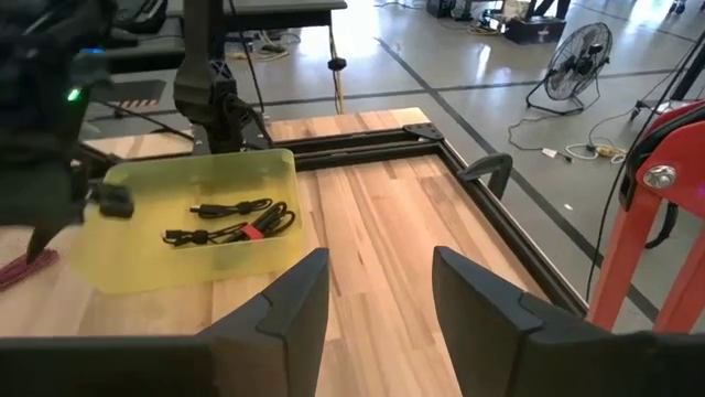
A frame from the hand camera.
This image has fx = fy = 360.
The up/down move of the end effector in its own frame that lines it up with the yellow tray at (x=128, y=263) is 14 centimetres down.
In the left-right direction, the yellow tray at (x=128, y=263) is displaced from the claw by 25 centimetres left.
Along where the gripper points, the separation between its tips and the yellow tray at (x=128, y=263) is 23 centimetres.
